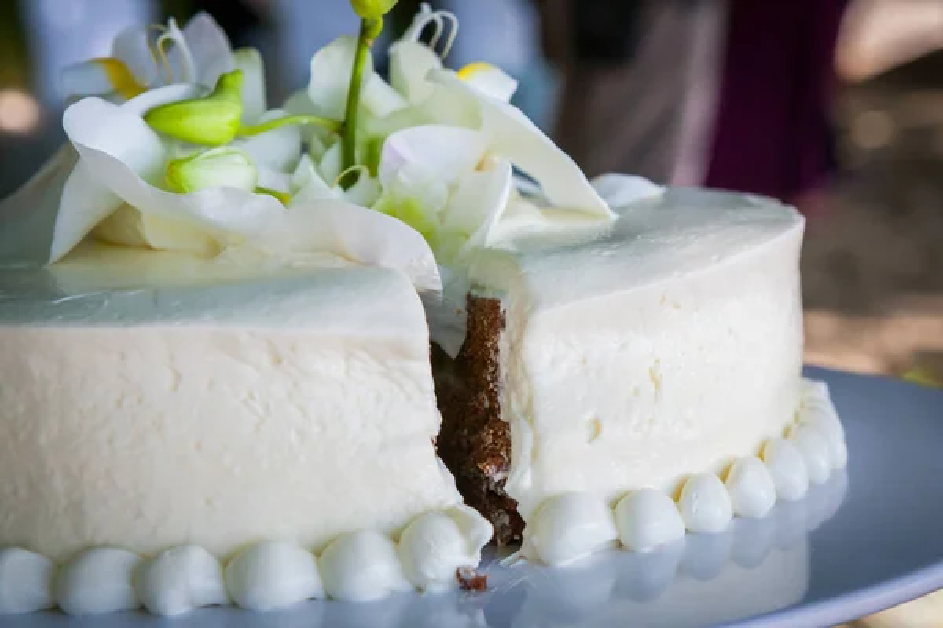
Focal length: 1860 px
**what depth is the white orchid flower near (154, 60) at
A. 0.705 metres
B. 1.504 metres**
A

